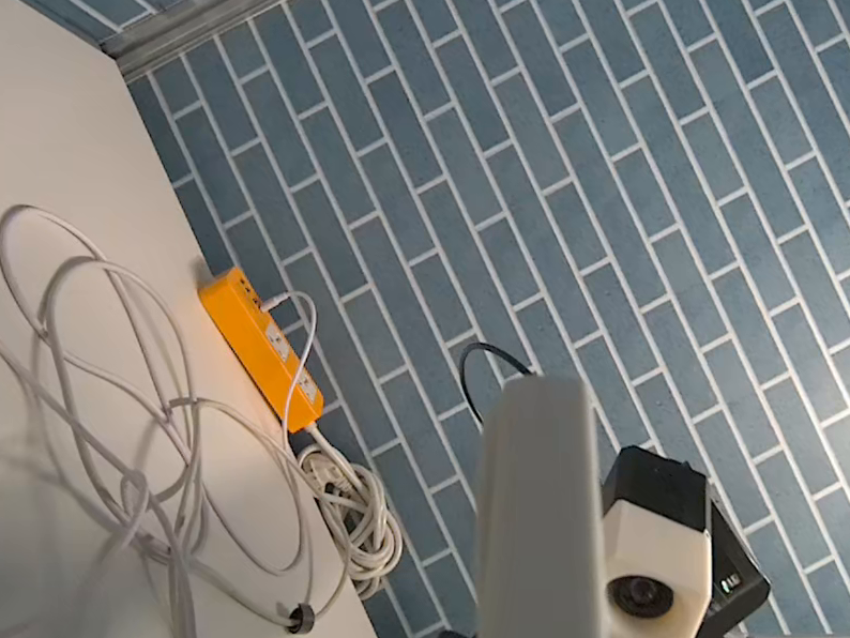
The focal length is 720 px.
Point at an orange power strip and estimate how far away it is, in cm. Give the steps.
Position in the image: (242, 321)
Edge pixels: (216, 280), (312, 423)
Apparent size = √((312 − 216)² + (423 − 280)²) = 172 px
Physical size ≈ 15.8 cm
Depth = focal length × physical size ÷ apparent size = 720 × 15.8 ÷ 172 = 66.1 cm
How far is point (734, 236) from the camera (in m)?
0.769
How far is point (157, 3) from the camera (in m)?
0.724
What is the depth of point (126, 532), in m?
0.404
